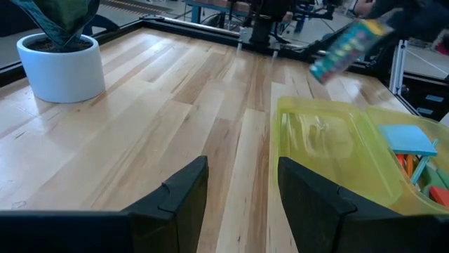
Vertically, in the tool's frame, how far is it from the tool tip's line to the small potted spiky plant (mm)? 48 millimetres up
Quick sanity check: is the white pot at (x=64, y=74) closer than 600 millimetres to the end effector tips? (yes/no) Yes
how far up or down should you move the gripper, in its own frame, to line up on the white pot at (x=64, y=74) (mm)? 20 millimetres up
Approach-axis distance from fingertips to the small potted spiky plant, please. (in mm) ~225 millimetres
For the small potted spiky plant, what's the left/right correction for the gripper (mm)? 239 millimetres left
